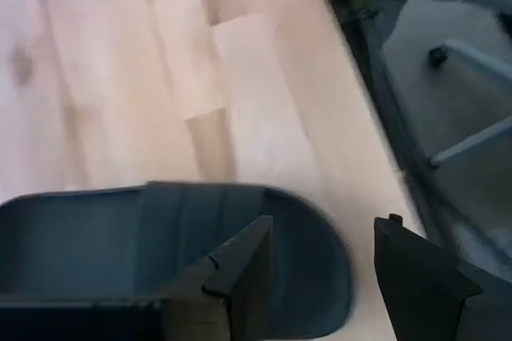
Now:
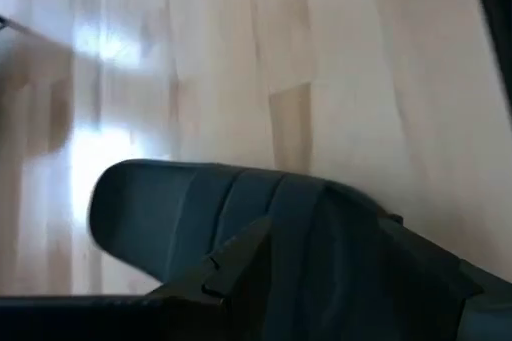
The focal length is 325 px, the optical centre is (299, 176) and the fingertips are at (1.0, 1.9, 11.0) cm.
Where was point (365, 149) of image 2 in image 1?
[282, 158]
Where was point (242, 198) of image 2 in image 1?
[197, 213]
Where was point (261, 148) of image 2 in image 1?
[183, 165]
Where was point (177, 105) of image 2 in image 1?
[76, 131]
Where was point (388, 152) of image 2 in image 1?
[300, 159]
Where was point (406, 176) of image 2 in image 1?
[316, 176]
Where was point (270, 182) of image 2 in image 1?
[217, 195]
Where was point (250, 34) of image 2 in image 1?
[159, 64]
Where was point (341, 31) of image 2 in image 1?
[248, 67]
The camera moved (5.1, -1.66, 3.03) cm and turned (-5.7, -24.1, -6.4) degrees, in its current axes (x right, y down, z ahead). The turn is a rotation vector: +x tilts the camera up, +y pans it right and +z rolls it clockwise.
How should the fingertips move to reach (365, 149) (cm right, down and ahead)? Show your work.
Same point in image 1: (282, 158)
Lens distortion: small
With the camera's turn undone = (282, 158) rotated by (5.7, 24.1, 6.4) degrees = (429, 129)
Parallax in x = 429 - 365 = 64 px
Pixels from centre = 429 - 299 = 130 px
Depth = (focal length · move right - pixels from centre · move ahead) / parallax = (325 · 5.1 - 130 · 3.03) / 64 = (1657.5 - 393.9) / 64 = 1263.6 / 64 = 19.7 cm
Right of the camera = (x - centre x) · depth / focal length = (365 - 299) · 19.7 / 325 = 4.0 cm
Down from the camera = (y - centre y) · depth / focal length = (149 - 176) · 19.7 / 325 = -1.6 cm
Offset = (right, down, depth) - fingertips = (4.0, -1.6, 19.7) - (1.0, 1.9, 11.0) = (3.0, -3.5, 8.7) cm
Between the fingers? no
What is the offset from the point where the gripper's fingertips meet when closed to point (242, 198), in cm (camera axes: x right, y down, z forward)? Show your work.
Same point in image 1: (197, 213)
Lens distortion: small
With the camera's turn undone = (197, 213) rotated by (5.7, 24.1, 6.4) degrees = (336, 176)
Parallax in x = 336 - 242 = 94 px
Pixels from centre = 336 - 299 = 37 px
Depth = (focal length · move right - pixels from centre · move ahead) / parallax = (325 · 5.1 - 37 · 3.03) / 94 = (1657.5 - 112.11) / 94 = 1545.39 / 94 = 16.4 cm
Right of the camera = (x - centre x) · depth / focal length = (242 - 299) · 16.4 / 325 = -2.9 cm
Down from the camera = (y - centre y) · depth / focal length = (198 - 176) · 16.4 / 325 = 1.1 cm
Offset = (right, down, depth) - fingertips = (-2.9, 1.1, 16.4) - (1.0, 1.9, 11.0) = (-3.9, -0.8, 5.4) cm
Between the fingers? no
